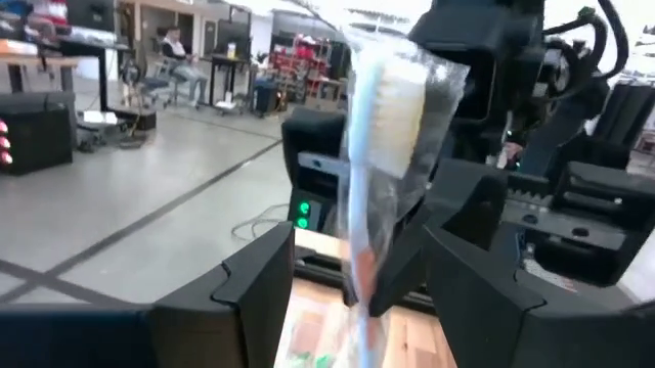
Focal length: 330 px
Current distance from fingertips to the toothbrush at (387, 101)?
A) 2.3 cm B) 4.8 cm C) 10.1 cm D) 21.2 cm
B

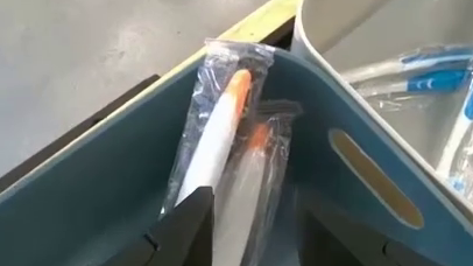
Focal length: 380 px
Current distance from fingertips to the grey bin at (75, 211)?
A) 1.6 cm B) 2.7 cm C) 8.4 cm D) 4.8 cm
C

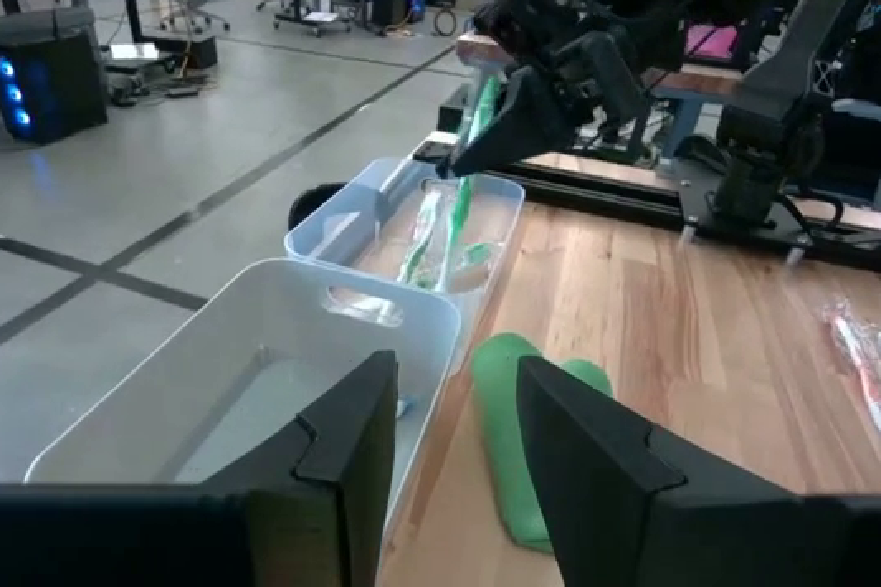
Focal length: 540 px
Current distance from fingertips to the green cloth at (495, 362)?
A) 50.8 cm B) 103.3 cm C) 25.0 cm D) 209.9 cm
C

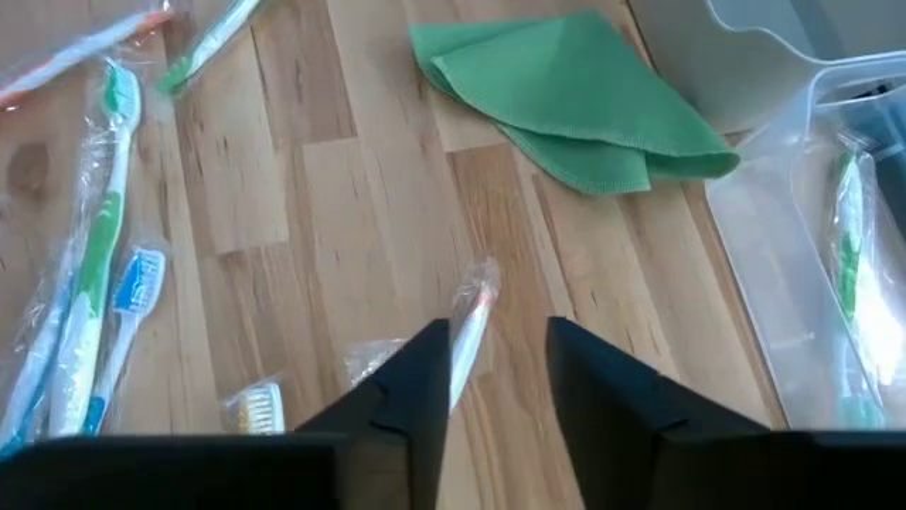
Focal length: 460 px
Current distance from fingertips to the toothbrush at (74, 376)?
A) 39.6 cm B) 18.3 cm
B

